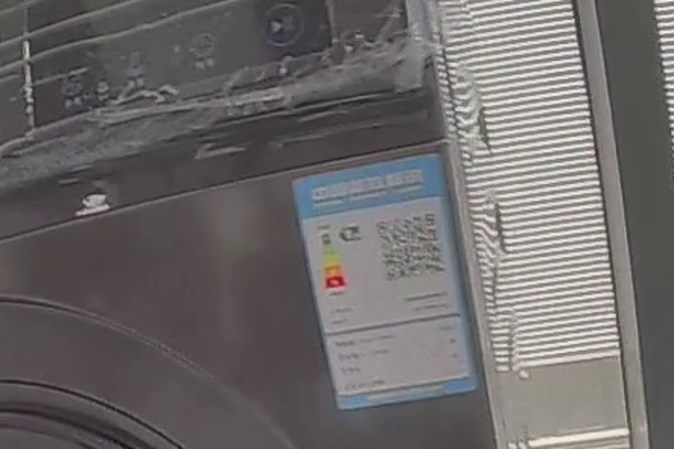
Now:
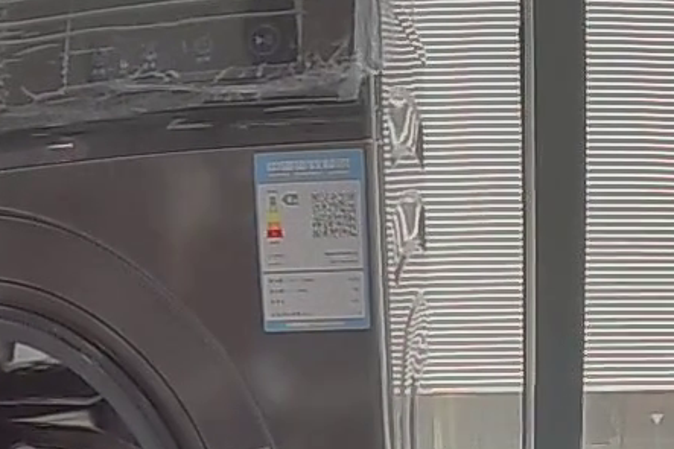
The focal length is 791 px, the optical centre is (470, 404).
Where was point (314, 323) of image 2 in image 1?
[400, 393]
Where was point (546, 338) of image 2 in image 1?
[648, 325]
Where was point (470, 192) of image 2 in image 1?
[539, 165]
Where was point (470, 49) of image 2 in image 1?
[517, 14]
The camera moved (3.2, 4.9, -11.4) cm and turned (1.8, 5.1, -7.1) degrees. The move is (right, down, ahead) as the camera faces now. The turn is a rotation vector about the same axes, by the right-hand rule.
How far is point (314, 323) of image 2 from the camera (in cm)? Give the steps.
Same point in image 1: (400, 393)
Lens distortion: small
With the camera's turn undone = (400, 393) rotated by (-1.8, -5.1, 7.1) degrees = (329, 405)
Disparity in y = 405 − 323 = 82 px
Pixels from centre = 405 − 404 = 1 px
Depth = (focal length × move down − pixels from centre × move ahead) ÷ disparity = (791 × 4.9 − 1 × (-11.4)) ÷ 82 = (3875.9 − (-11.4)) ÷ 82 = 3887.3 ÷ 82 = 47.4 cm
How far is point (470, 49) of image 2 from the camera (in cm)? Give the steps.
Same point in image 1: (517, 14)
Lens distortion: too large to triangulate
Depth ≈ 103.2 cm
